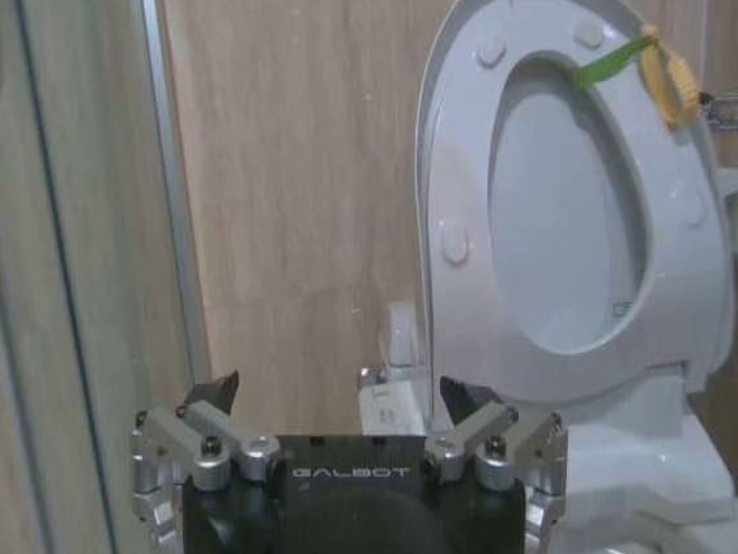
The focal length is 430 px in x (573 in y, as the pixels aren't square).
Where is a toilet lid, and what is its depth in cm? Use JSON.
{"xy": [574, 247], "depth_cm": 60.2}
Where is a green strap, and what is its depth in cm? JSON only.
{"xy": [602, 68], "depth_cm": 55.1}
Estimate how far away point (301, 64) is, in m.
0.85
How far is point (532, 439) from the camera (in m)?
0.14
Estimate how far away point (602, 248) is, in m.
0.60
